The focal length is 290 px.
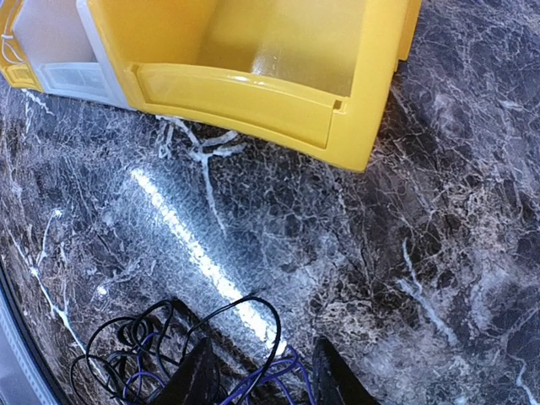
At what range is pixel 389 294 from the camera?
0.396ft

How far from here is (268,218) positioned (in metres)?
0.142

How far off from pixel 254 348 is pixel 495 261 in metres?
0.131

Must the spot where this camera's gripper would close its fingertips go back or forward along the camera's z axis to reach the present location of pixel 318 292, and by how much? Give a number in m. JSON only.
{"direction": "forward", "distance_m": 0.040}

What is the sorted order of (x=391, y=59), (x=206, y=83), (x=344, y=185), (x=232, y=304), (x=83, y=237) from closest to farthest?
(x=391, y=59)
(x=206, y=83)
(x=344, y=185)
(x=232, y=304)
(x=83, y=237)

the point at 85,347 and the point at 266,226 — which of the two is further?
the point at 85,347

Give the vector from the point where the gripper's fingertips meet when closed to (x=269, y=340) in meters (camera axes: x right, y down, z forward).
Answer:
(0.004, 0.021, 0.049)

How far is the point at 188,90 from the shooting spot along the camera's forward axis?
0.364 ft

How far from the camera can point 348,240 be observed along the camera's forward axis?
128mm

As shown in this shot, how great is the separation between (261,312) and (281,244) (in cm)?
3.9

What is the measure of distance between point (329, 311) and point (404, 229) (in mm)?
53

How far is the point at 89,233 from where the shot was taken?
195 mm

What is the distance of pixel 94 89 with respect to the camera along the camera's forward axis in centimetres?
14.2

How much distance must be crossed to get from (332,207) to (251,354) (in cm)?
9.2

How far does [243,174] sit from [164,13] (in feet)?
0.306

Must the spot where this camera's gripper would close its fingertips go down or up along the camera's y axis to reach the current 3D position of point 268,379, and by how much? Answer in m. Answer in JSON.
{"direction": "down", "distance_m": 0.045}

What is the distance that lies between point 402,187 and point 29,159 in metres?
0.340

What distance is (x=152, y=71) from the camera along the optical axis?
11.2cm

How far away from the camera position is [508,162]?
0.099 meters

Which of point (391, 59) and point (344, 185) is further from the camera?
point (344, 185)

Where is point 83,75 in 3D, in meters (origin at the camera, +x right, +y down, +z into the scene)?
(-0.108, -0.077, 0.139)

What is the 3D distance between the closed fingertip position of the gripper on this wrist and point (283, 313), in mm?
47

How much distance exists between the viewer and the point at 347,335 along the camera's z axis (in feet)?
0.419

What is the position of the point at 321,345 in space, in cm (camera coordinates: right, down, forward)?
(1.9, 4.6, 8.4)

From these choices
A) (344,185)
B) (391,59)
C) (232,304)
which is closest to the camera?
(391,59)

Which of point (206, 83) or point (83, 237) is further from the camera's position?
point (83, 237)

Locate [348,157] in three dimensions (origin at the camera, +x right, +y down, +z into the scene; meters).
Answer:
(0.029, -0.015, 0.094)
